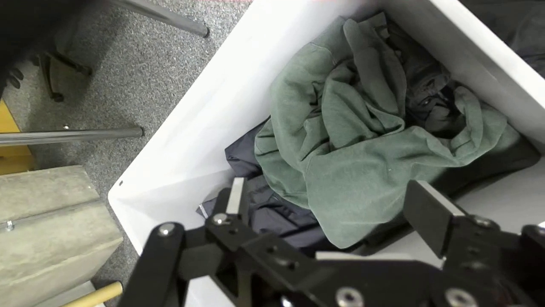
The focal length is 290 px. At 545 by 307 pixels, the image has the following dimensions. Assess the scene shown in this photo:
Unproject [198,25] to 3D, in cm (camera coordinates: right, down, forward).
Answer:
(-30.0, -54.6, 125.0)

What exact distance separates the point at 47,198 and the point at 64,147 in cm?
48.7

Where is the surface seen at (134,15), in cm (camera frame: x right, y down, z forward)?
(-69.9, -72.1, 152.3)

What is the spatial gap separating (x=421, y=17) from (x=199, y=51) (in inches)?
44.43

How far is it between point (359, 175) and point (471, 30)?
218 mm

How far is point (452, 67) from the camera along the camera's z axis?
16.69 inches

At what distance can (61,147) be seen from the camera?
2.005 m

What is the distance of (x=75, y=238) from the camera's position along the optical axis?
160.1 centimetres

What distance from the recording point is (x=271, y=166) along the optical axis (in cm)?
59.8

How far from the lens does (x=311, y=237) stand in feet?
2.127

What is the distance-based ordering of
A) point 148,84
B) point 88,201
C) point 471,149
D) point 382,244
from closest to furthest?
point 471,149, point 382,244, point 148,84, point 88,201

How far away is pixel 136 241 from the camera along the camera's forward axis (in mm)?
541

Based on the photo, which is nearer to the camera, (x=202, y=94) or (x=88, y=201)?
(x=202, y=94)

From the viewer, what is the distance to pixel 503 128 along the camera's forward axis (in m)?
0.400

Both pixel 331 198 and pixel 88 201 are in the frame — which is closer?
pixel 331 198

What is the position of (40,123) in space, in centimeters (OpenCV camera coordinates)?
(-163.8, -21.7, 210.0)

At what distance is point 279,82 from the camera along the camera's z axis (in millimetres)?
499

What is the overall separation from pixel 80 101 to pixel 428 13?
2043 mm

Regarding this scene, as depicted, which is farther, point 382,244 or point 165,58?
point 165,58

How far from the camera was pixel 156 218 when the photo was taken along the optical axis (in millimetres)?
598

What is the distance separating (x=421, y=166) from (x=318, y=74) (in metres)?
0.214

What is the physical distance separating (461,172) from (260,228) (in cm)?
42.0

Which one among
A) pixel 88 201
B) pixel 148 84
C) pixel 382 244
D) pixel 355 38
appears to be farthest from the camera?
pixel 88 201
